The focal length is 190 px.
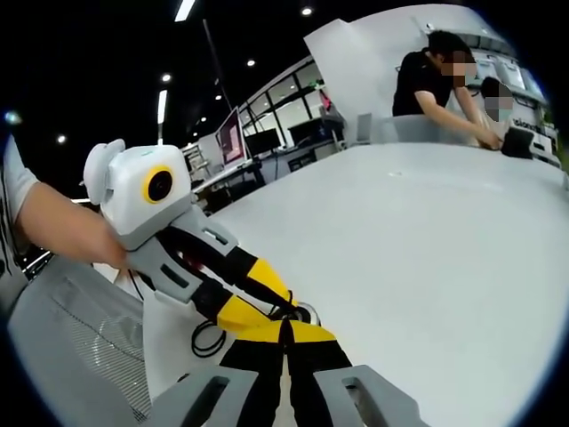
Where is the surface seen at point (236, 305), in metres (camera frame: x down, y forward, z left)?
(0.053, 0.115, 0.033)

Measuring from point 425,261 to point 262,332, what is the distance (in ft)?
0.524

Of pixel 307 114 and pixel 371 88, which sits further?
pixel 307 114

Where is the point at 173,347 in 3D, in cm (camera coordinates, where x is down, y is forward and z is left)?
(13.6, 15.0, 12.6)

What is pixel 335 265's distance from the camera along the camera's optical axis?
193 millimetres

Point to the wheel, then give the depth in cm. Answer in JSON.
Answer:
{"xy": [308, 313], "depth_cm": 13.1}

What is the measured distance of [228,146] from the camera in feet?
2.685

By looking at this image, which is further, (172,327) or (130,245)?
(172,327)

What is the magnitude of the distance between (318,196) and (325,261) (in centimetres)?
21.3

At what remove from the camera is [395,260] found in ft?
0.539

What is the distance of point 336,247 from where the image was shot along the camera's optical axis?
217mm

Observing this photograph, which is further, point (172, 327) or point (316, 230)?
point (316, 230)

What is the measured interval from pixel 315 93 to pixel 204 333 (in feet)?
12.087

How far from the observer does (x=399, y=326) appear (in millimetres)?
107

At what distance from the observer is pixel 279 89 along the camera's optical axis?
10.392ft

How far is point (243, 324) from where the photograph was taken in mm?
109

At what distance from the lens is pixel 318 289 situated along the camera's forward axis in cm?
17.2

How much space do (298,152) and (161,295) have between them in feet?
6.966
